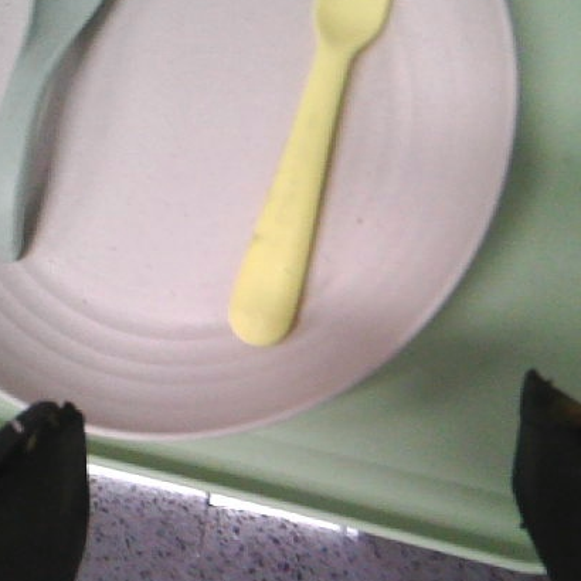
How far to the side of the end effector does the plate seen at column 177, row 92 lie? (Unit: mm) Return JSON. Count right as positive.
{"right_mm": -42}
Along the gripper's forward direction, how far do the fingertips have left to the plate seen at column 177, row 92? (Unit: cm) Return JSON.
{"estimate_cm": 16.3}
